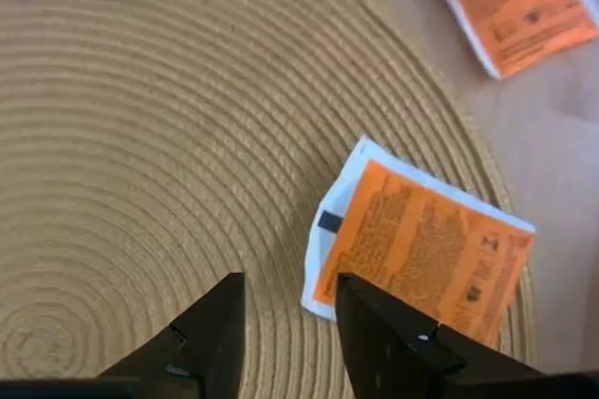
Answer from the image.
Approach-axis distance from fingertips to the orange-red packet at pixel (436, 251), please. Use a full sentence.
The forward offset of the orange-red packet at pixel (436, 251) from the gripper's fingertips along the approach axis is 44 mm.
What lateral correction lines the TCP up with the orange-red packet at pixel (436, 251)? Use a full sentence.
The sideways correction needed to align the end effector with the orange-red packet at pixel (436, 251) is 56 mm to the right.
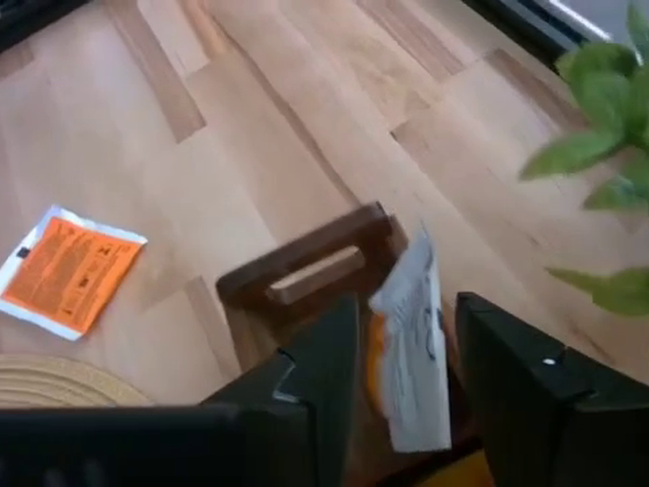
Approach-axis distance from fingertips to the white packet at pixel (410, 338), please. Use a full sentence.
The forward offset of the white packet at pixel (410, 338) from the gripper's fingertips along the approach axis is 14 mm.
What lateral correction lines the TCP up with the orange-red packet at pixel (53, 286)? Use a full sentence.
The sideways correction needed to align the end effector with the orange-red packet at pixel (53, 286) is 196 mm to the left.
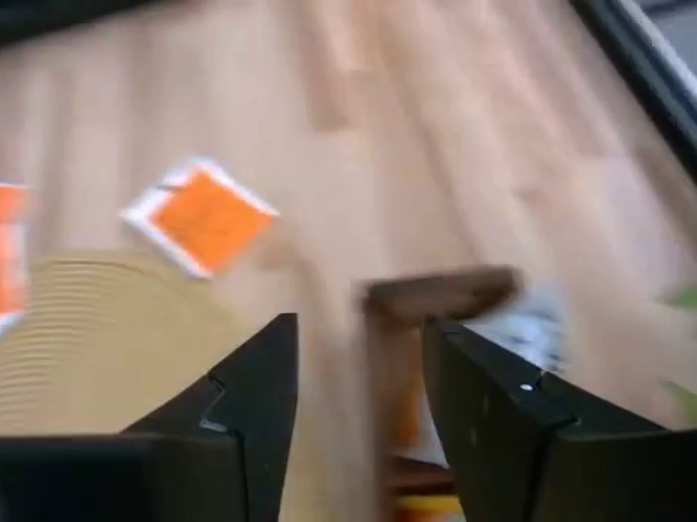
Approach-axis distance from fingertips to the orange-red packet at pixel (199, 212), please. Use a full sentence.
The forward offset of the orange-red packet at pixel (199, 212) from the gripper's fingertips along the approach axis is 217 mm.
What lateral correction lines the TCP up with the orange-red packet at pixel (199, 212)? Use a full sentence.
The sideways correction needed to align the end effector with the orange-red packet at pixel (199, 212) is 96 mm to the left.
